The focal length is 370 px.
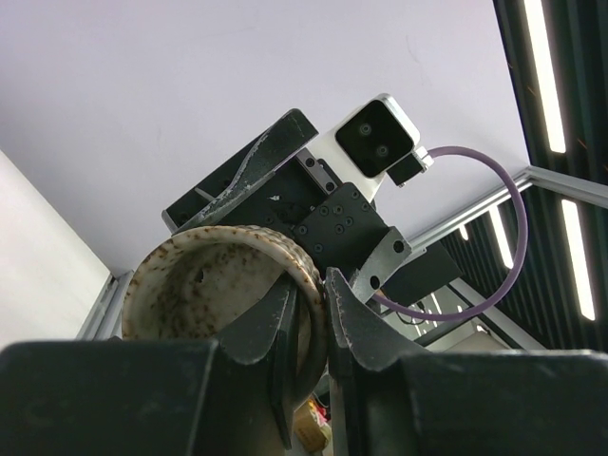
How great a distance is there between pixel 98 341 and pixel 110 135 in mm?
751

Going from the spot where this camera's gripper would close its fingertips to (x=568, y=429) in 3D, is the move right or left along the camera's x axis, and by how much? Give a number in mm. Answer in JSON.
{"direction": "right", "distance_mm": 19}

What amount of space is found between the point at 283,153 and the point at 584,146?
2580 millimetres

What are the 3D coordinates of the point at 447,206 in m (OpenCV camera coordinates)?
(0.338, -0.053, 0.900)

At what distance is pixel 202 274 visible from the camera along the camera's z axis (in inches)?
5.99

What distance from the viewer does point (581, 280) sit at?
2740 mm

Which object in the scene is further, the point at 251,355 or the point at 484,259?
the point at 484,259

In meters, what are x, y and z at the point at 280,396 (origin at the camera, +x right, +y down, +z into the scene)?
(-0.006, 0.035, 0.076)

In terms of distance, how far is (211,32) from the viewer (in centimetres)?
65.1

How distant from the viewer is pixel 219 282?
0.503ft

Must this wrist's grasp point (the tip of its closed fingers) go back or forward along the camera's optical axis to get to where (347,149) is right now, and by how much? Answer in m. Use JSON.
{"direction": "forward", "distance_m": 0.104}

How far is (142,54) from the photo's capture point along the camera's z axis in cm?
64.1

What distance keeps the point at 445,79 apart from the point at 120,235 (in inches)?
29.40

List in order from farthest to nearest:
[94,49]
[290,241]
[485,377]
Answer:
[94,49] → [290,241] → [485,377]

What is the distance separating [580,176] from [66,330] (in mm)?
2770

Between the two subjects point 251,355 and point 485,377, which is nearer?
point 485,377

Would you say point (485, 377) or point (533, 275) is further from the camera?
point (533, 275)

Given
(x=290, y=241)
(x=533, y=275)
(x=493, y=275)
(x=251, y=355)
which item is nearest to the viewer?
(x=251, y=355)

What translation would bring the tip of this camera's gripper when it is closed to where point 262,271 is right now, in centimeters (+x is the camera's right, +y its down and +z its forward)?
(-2.0, -0.2, 0.4)

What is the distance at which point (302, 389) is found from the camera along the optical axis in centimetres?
12.2

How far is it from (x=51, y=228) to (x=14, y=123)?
0.664ft

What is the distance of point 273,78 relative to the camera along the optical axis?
0.702 metres

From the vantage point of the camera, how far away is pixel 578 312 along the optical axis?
309.7 centimetres

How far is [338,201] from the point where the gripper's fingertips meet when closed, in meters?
0.093

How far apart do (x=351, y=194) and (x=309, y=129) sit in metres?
0.048

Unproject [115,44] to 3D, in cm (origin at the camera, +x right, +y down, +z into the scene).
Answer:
(-33.0, -31.5, 62.7)

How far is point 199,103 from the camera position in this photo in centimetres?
69.0
